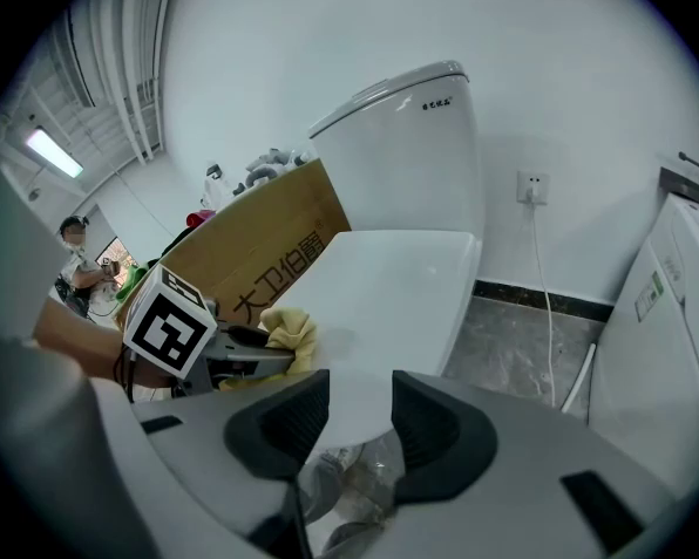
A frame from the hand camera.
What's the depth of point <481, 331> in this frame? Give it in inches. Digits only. 21.3
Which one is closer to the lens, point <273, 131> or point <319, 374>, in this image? point <319, 374>
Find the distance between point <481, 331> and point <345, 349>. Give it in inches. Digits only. 22.6
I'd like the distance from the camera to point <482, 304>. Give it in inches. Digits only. 23.8
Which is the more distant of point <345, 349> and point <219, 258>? point <219, 258>
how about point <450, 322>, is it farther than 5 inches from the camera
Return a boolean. True
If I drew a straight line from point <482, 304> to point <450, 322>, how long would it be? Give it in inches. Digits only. 22.6
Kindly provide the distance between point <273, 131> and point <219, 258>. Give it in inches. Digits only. 27.6
